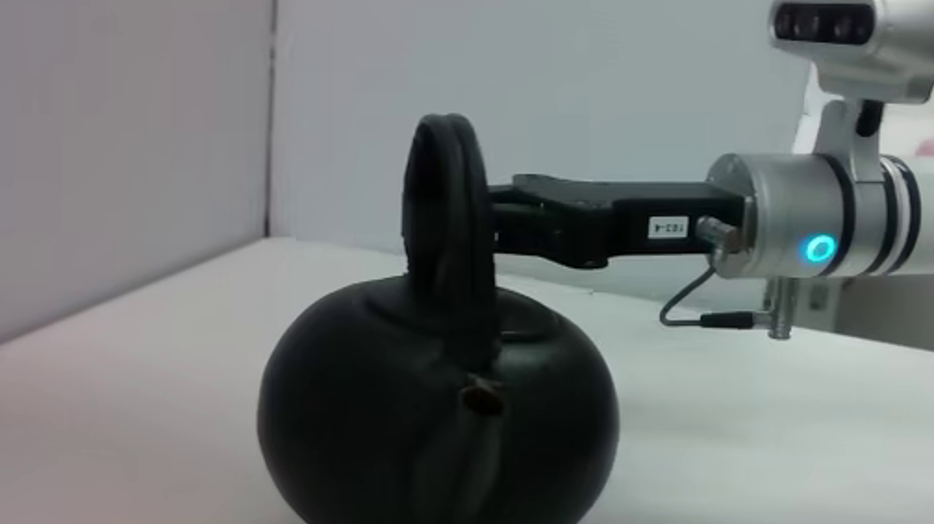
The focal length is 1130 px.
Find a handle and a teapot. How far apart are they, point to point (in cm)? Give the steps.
Handle: pixel (447, 193), depth ≈ 36.1 cm
Teapot: pixel (436, 423), depth ≈ 35.1 cm
Offset across the image ≈ 7.3 cm
Depth offset = 36.1 - 35.1 = 1.0 cm
Distance = √(offset across the image² + depth offset²) = √(7.3² + 1.0²) = 7.4 cm
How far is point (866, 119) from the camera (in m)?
0.47
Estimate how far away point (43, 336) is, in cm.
63.9
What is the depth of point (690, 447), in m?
0.59
